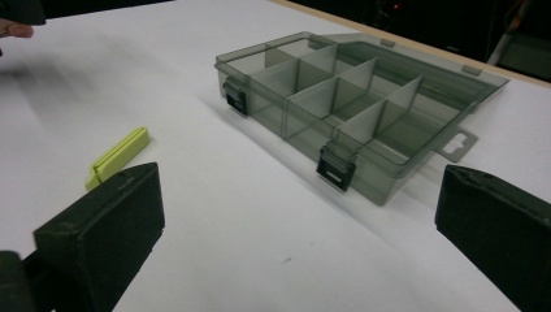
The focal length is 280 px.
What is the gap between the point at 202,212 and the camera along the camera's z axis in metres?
0.186

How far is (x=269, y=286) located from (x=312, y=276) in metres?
0.025

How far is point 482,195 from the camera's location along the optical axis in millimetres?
71

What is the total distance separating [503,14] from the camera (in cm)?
135.0

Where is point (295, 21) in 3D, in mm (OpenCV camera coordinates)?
(36, -233, 490)

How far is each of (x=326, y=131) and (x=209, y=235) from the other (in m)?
0.103

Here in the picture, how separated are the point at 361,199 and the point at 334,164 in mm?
33

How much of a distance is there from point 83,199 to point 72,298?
2.1cm

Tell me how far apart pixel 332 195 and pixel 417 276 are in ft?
0.232

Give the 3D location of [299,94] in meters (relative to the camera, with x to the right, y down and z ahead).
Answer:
(0.019, -0.048, 0.222)

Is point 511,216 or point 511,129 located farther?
point 511,129

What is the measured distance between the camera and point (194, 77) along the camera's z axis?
0.324 metres

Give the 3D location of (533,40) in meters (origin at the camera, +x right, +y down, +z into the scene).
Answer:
(1.094, -0.485, 1.191)

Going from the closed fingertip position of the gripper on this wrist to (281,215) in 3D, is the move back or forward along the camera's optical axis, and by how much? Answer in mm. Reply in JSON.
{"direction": "forward", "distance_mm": 75}

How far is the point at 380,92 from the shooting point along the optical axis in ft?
1.002

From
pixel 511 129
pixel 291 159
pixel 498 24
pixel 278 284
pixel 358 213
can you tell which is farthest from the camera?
pixel 498 24

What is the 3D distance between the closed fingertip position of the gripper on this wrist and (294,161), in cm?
11.4

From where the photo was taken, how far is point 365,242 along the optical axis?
17.5cm

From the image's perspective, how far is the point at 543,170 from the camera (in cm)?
23.2

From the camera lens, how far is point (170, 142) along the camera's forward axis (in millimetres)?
237

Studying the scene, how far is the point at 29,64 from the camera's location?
1.072ft

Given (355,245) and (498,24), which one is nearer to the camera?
(355,245)

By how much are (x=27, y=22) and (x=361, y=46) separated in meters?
0.367

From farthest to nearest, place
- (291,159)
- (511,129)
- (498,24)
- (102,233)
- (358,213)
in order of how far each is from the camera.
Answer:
(498,24)
(511,129)
(291,159)
(358,213)
(102,233)

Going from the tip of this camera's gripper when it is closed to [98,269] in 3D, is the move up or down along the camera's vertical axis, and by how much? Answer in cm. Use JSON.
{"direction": "down", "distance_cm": 1.7}

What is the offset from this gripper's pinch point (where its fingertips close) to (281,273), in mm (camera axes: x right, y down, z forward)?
(-5, 60, 46)

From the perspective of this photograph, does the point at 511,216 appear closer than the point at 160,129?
Yes
